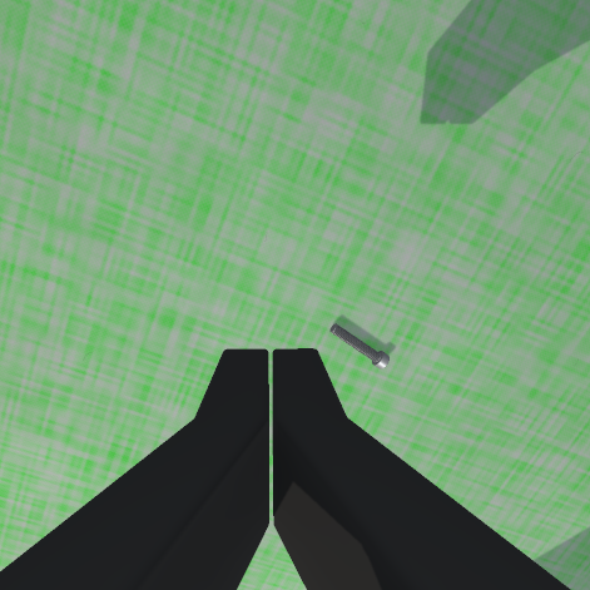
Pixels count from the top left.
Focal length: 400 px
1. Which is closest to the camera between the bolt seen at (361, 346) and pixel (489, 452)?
The bolt seen at (361, 346).
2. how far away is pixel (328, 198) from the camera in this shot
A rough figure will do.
17 centimetres.
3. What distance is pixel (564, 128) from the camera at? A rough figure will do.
17 centimetres.
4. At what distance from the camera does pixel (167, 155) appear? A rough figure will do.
16 centimetres.
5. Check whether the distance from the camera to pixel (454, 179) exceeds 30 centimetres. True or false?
False.
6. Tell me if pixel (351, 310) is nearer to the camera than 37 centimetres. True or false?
True.
